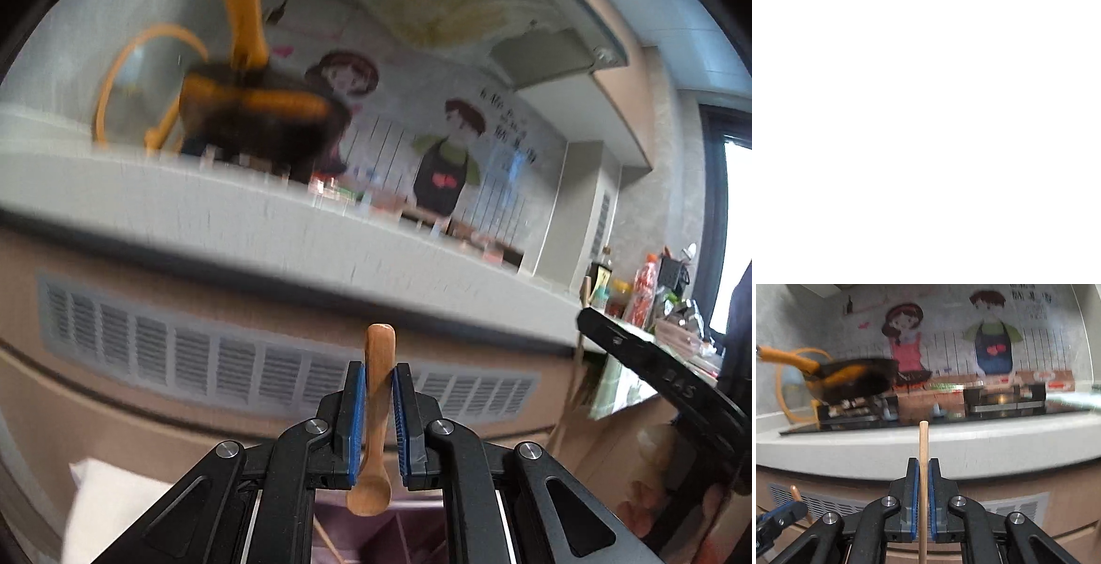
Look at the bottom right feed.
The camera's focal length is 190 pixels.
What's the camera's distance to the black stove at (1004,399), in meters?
About 0.453 m.
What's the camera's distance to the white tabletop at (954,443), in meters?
About 0.216 m.
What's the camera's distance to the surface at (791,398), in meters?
About 0.600 m.
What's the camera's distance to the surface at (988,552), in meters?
About 0.054 m.
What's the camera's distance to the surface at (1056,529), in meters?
About 0.241 m.
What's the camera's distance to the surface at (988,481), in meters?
About 0.245 m.
